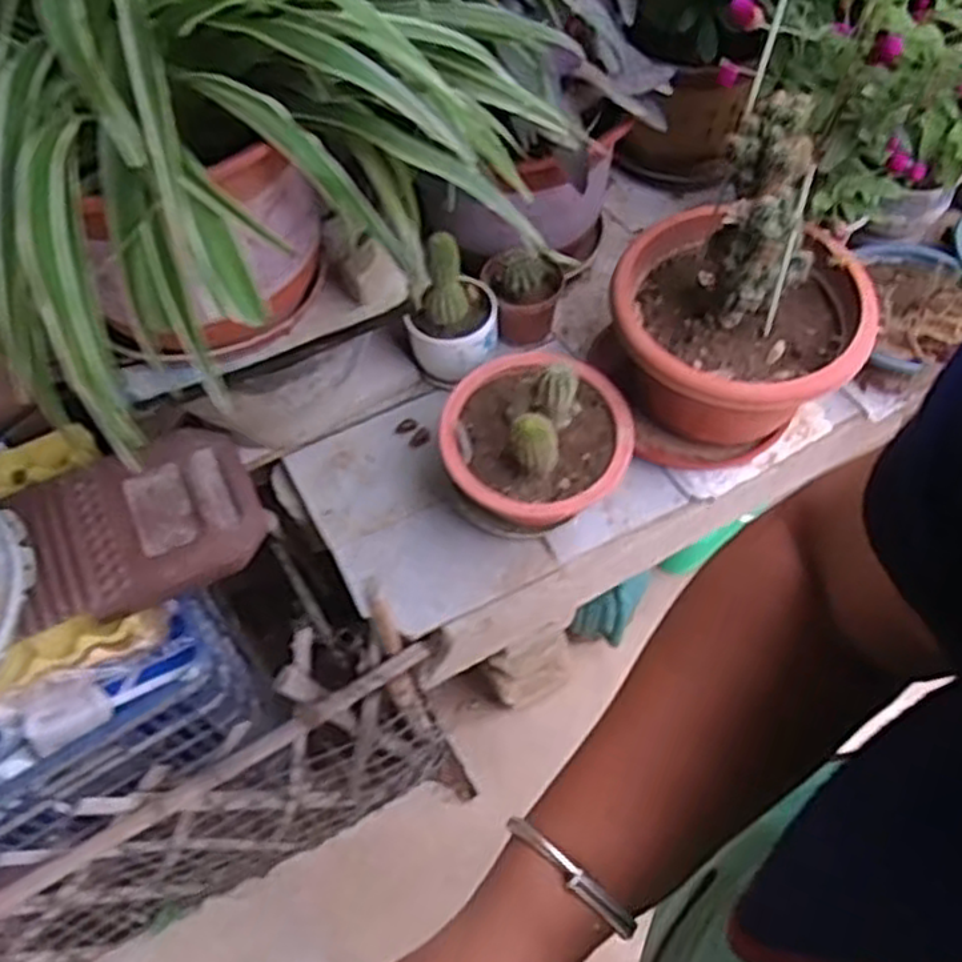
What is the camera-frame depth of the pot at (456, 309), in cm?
104.5
